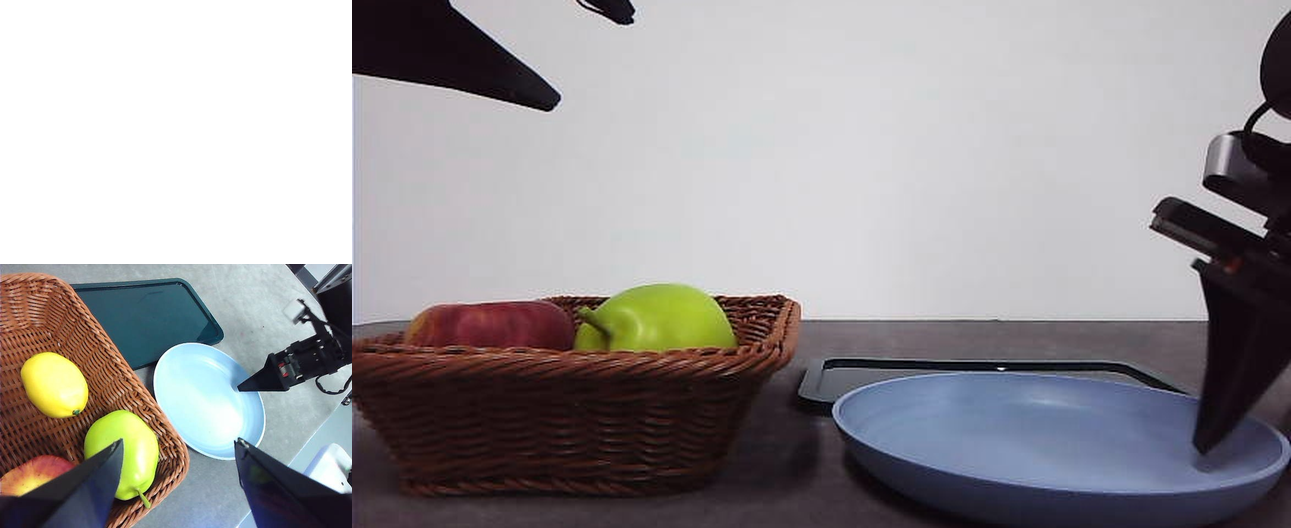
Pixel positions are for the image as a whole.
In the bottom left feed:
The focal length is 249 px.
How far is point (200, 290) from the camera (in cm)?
55.3
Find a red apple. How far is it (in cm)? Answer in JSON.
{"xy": [30, 475], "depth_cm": 19.0}
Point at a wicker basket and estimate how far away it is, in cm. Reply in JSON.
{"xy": [38, 313], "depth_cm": 32.0}
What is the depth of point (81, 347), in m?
0.311
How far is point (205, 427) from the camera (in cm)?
37.9
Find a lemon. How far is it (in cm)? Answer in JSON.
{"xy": [53, 385], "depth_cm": 24.5}
